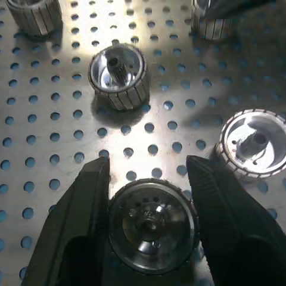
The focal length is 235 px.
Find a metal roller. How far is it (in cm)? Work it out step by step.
Location: (151, 225)
Edge pixels: (153, 179), (153, 273)
Apparent size = 273 − 179 = 94 px
True size ≈ 4.0 cm
Depth = focal length × true size / apparent size = 235 × 4.0 / 94 = 10.0 cm
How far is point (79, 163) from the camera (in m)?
0.14
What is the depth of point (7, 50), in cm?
17.7
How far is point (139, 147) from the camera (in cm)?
14.5
